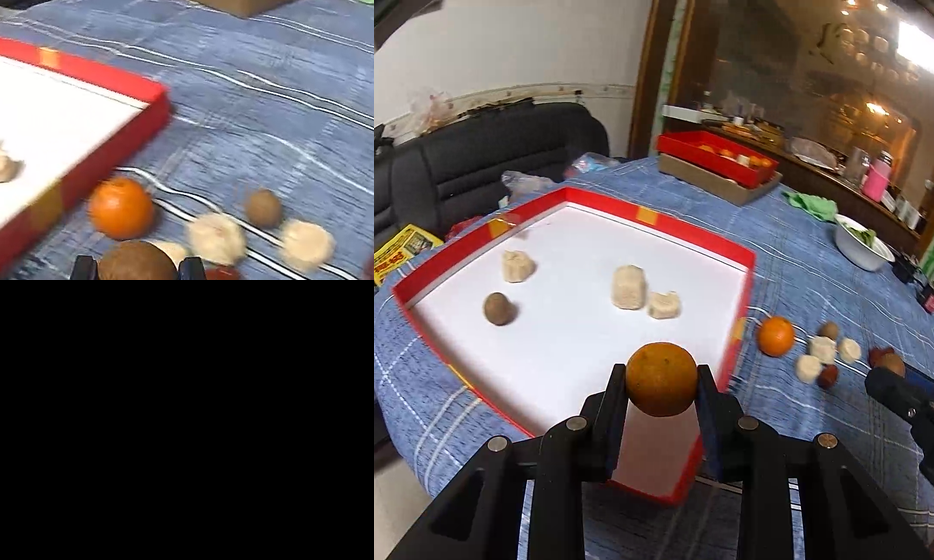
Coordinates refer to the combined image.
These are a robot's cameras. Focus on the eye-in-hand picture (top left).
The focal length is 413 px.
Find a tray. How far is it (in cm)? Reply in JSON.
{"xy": [74, 71], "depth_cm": 35.6}
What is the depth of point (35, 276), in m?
0.219
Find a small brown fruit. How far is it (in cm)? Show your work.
Pixel: (263, 208)
Edges: (264, 188), (264, 229)
Span in pixels = 229 − 188 = 41 px
Actual span ≈ 2.3 cm
Distance = focal length × actual span / span in pixels = 413 × 2.3 / 41 = 23.2 cm
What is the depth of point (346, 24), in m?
0.419
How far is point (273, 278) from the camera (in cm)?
20.0
